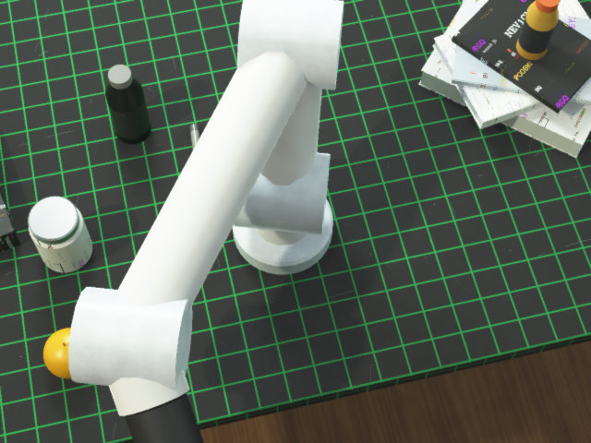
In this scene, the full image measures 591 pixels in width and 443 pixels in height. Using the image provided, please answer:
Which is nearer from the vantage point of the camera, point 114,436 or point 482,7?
point 114,436

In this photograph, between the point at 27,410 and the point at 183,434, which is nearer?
the point at 183,434

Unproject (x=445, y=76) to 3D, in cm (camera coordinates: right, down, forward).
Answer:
(21.3, -20.7, 148.7)

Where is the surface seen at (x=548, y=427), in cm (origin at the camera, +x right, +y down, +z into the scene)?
(51.5, 42.1, 213.5)

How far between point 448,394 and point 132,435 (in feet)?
3.872

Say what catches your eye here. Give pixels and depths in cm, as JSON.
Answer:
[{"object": "jar", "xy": [60, 233], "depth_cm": 130.1}]

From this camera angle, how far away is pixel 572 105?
1.466 meters

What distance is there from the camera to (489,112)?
143.9 centimetres

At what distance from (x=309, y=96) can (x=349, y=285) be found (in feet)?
0.965

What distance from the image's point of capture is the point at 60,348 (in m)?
1.279

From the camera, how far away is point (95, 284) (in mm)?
1379

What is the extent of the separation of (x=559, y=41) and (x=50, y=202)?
73.1cm

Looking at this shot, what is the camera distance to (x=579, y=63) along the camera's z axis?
57.17 inches

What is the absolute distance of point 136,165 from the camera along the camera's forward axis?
57.48 inches

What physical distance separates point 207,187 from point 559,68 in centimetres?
59.3

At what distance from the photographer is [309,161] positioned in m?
1.262

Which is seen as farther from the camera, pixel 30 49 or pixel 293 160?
pixel 30 49

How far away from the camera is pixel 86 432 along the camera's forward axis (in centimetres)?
129.1
